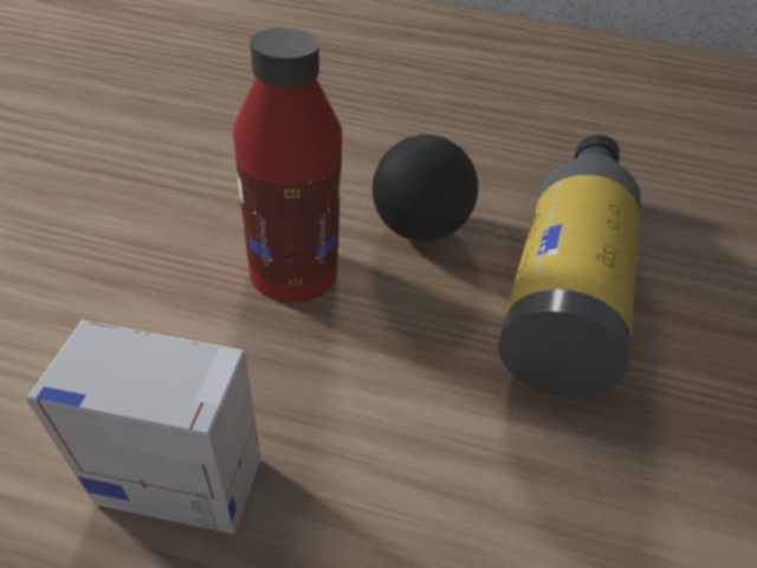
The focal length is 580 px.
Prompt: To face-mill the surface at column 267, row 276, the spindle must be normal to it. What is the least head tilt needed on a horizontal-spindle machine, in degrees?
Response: 1

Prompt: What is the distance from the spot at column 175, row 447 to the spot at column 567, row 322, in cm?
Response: 17.5

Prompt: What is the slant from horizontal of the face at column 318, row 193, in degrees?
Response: 90

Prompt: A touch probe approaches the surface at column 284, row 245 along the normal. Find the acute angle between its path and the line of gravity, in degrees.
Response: 90

